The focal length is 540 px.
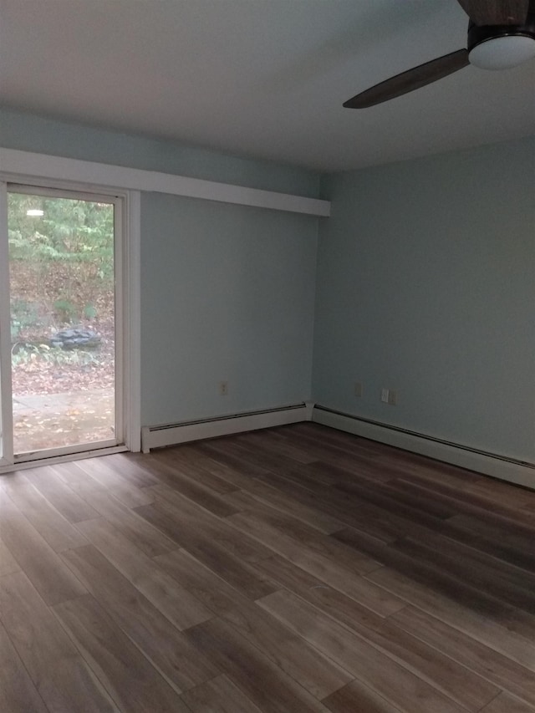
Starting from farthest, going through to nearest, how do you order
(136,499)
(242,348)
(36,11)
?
(242,348)
(136,499)
(36,11)

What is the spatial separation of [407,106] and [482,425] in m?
2.23

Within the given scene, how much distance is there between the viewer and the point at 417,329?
4238 mm

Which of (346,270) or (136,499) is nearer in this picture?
(136,499)

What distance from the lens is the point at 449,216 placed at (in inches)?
156

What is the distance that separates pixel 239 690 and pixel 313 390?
11.8 ft

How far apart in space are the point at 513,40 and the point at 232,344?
327 centimetres

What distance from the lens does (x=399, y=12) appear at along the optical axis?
194 cm

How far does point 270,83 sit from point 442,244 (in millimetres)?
1978

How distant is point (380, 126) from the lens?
10.8 ft

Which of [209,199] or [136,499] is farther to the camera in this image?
[209,199]

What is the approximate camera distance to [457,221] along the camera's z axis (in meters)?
3.91

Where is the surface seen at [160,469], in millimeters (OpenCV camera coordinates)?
(-744, 782, 3711)

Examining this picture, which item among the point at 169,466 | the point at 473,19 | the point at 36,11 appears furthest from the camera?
the point at 169,466

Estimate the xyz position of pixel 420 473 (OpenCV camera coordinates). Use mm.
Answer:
(1084, 831, 3805)

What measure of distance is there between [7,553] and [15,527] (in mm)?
269

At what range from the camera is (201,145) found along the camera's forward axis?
397 cm

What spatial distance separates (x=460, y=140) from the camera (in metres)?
3.59

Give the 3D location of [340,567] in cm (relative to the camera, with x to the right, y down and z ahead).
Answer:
(34, 99, 251)

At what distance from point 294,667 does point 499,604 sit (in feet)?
3.22

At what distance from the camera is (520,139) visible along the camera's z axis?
138 inches

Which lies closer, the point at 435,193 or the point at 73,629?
the point at 73,629

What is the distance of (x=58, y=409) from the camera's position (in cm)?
383
